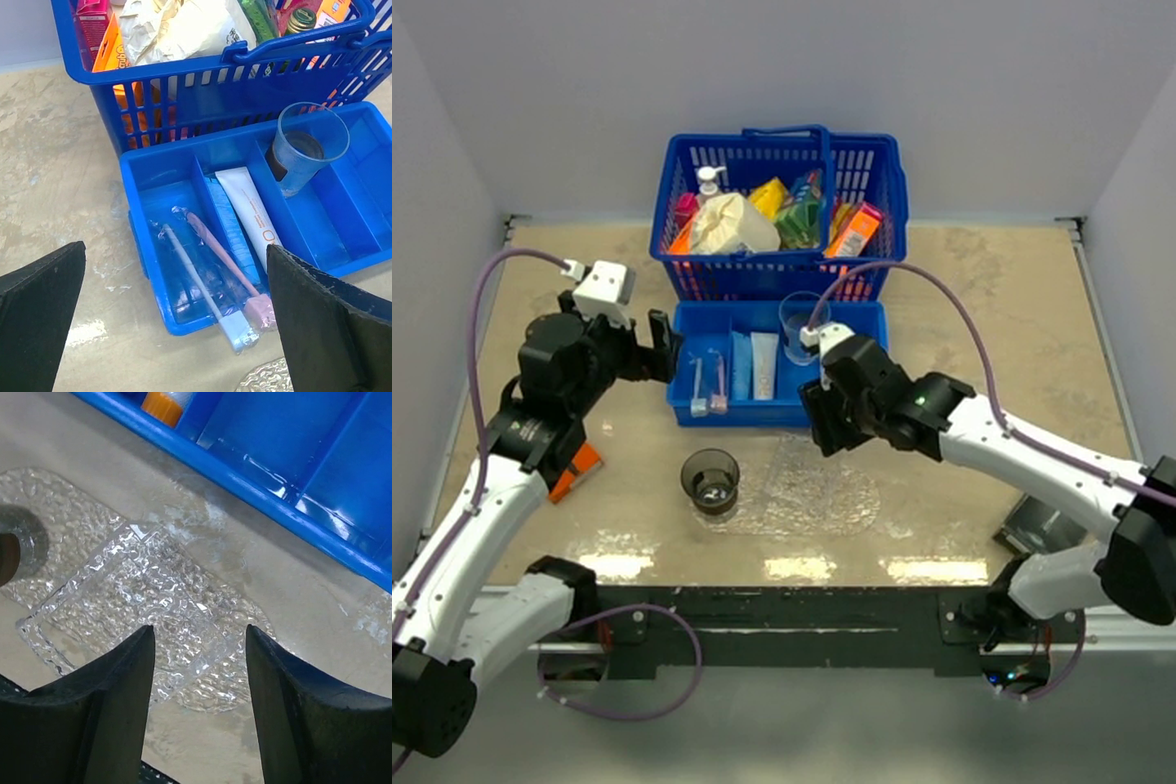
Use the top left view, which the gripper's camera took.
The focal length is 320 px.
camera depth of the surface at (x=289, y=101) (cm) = 37.9
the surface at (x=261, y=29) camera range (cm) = 38.1
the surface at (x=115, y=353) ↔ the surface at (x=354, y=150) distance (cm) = 41.8
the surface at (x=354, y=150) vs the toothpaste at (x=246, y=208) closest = toothpaste at (x=246, y=208)
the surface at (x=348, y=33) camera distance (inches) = 11.0
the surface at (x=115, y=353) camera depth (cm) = 33.8
